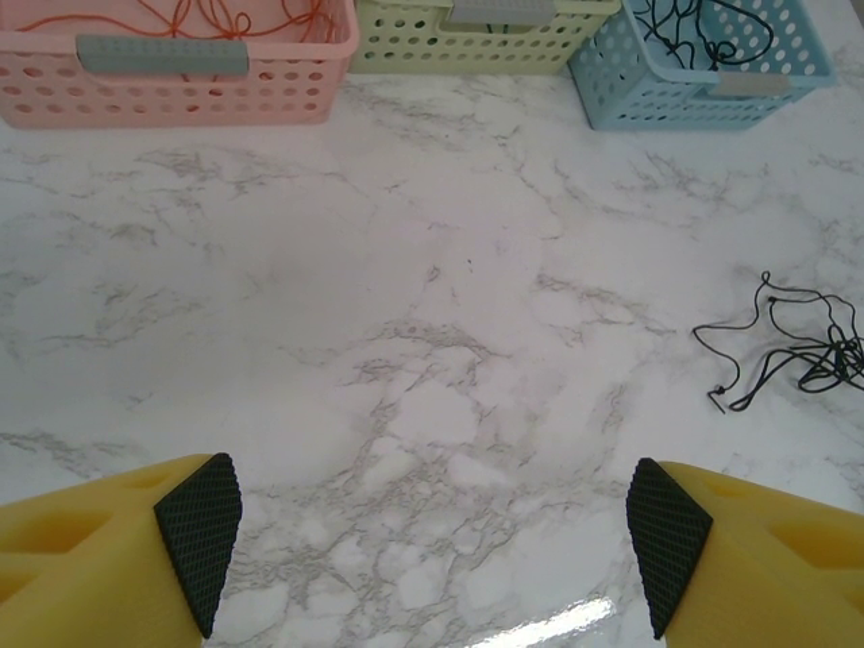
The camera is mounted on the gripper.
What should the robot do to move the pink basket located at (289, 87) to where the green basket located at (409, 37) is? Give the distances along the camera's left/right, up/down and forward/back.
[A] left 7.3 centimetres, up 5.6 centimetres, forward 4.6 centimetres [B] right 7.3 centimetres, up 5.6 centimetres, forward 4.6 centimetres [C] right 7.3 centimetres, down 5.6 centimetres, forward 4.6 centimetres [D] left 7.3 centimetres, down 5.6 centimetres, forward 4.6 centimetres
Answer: B
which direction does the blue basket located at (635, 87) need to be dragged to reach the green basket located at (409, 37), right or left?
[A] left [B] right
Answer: A
